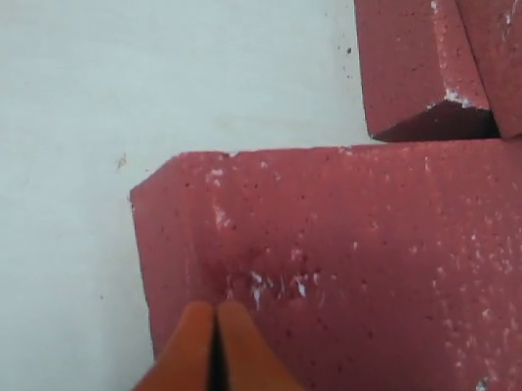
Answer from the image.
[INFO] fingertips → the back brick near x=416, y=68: 17.7 cm.
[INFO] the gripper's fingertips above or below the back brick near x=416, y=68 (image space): Below.
